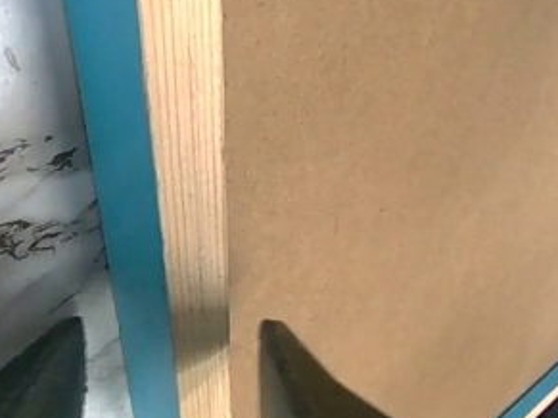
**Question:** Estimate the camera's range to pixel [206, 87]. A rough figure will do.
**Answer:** 112 mm.

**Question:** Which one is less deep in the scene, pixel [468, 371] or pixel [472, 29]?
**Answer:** Pixel [472, 29].

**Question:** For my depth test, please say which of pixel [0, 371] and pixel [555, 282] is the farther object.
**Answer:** Pixel [555, 282].

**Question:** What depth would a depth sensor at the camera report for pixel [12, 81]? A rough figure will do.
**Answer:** 111 mm.

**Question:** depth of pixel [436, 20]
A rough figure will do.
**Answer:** 167 mm.

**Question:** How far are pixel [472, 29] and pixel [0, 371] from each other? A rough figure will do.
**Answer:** 130 mm.

